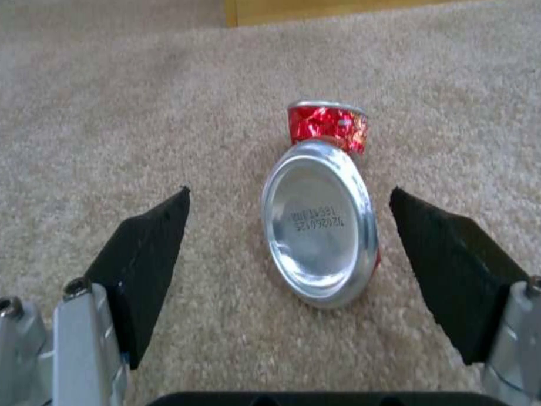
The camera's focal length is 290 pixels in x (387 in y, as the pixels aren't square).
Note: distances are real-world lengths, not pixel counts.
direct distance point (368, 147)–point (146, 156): 169mm
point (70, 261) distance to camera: 163mm
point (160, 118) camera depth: 258mm
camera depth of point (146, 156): 222mm
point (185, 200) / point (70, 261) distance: 88mm
